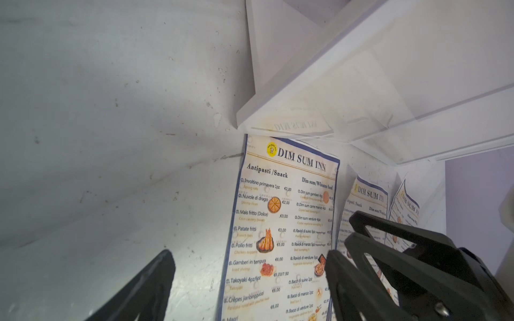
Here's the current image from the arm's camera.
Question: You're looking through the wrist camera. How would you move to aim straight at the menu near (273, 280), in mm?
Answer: Right by 19 mm / down by 83 mm

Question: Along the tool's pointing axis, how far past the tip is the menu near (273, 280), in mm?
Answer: 39 mm

